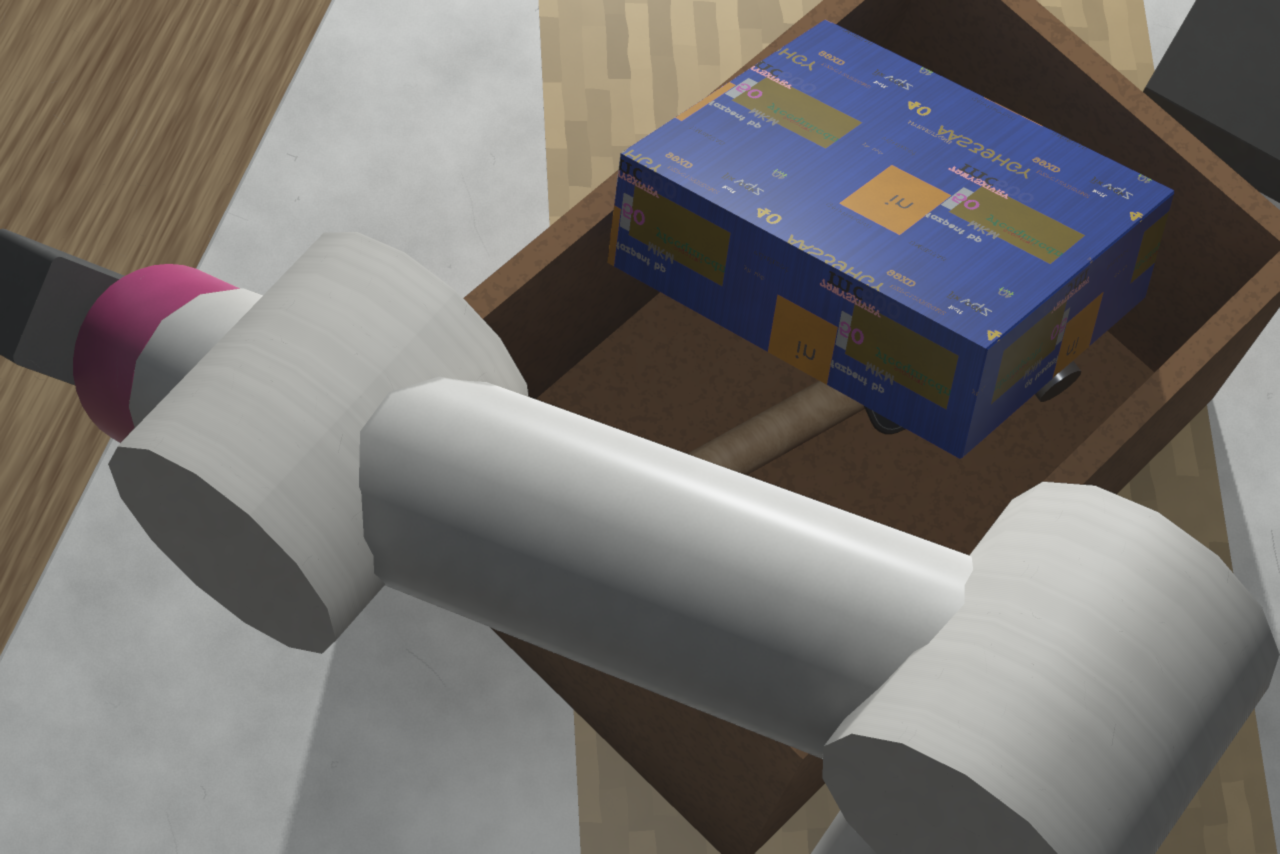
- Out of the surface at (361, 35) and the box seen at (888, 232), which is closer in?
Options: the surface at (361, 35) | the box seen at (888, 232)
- the box seen at (888, 232)
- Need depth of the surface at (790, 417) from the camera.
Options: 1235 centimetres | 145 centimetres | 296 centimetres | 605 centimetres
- 145 centimetres
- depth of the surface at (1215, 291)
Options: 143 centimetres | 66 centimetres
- 143 centimetres
